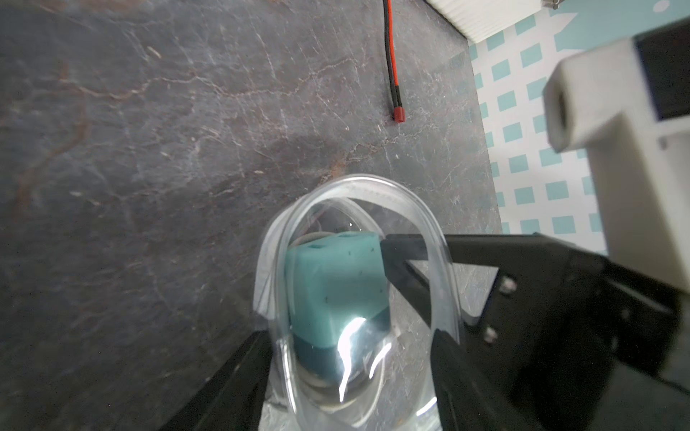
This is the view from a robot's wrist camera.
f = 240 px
Q: how far is the red plug at (399, 114) off the gripper centerline, left or right, in centimeters? Just the number. Positive means right.
A: 4.5
Q: What is the forward (approach-axis) distance from the jaw tips to the red plug at (399, 114), in centimeters? Just the number.
A: 16.3
